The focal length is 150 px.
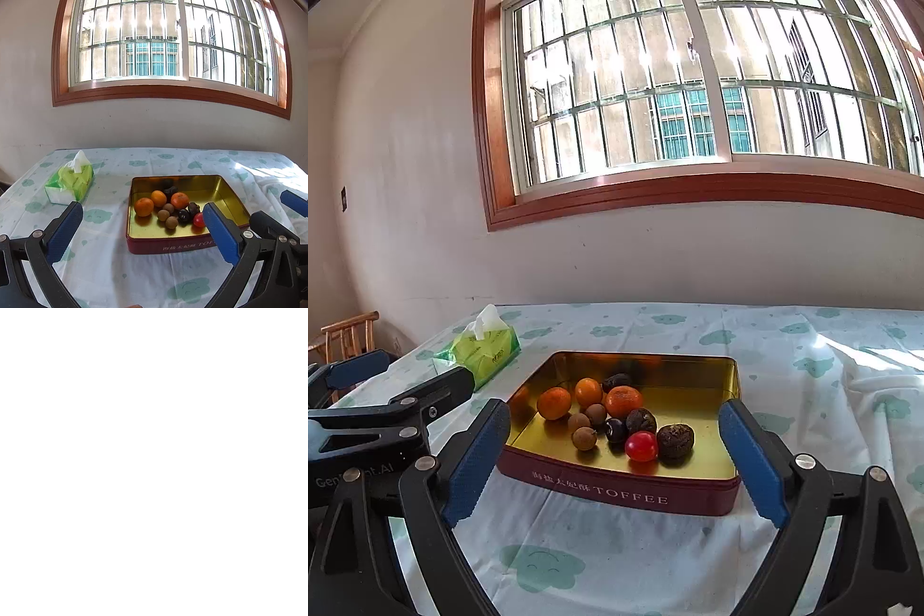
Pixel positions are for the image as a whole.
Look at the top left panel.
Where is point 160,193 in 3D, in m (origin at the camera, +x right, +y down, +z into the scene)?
(0.014, 0.088, 0.320)

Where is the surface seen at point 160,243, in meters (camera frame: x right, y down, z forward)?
(0.012, 0.134, 0.192)

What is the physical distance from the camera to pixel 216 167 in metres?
0.504

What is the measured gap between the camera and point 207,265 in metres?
0.182

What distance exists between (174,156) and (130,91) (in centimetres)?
37.8

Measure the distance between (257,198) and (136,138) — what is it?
2.040 feet

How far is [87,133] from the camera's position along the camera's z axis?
29.74 inches

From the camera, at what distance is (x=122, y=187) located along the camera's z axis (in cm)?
38.5

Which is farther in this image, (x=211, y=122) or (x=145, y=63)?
(x=145, y=63)

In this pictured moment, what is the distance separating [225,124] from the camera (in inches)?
28.18

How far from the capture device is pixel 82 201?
12.44 inches

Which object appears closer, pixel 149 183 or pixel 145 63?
pixel 149 183

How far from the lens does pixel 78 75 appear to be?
77.4 centimetres

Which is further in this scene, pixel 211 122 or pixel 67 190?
pixel 211 122

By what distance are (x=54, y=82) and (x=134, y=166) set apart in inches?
27.09

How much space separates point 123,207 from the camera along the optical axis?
12.41 inches

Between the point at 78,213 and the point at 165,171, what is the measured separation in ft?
1.260
